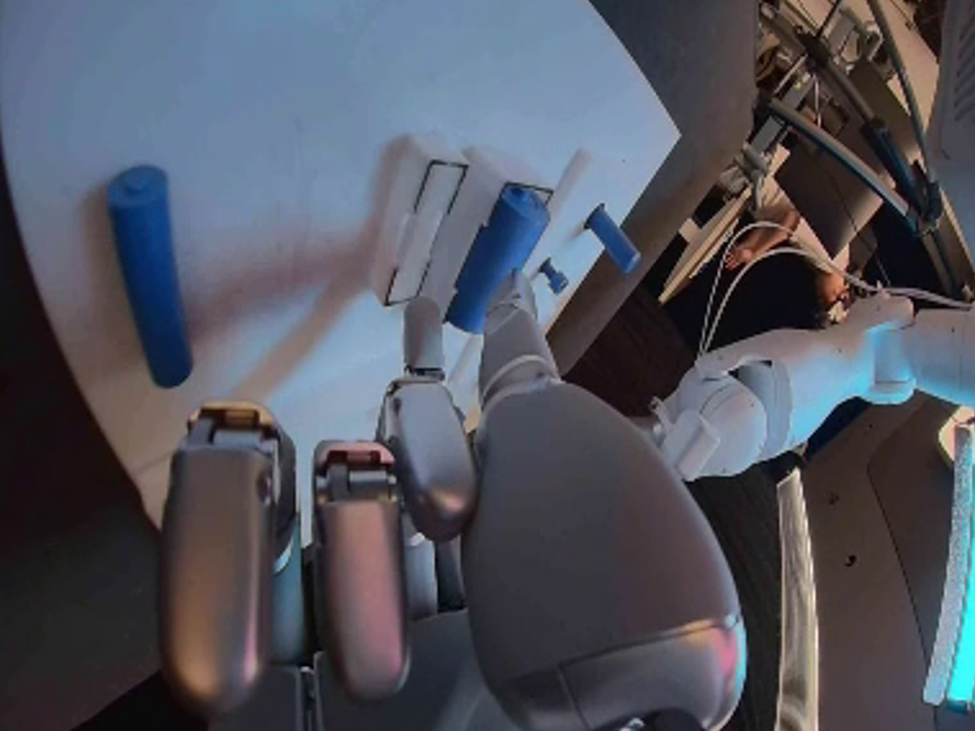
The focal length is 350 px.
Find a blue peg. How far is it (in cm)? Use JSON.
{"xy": [500, 253], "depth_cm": 14.1}
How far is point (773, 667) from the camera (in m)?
1.39
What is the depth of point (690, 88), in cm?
20.6
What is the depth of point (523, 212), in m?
0.13
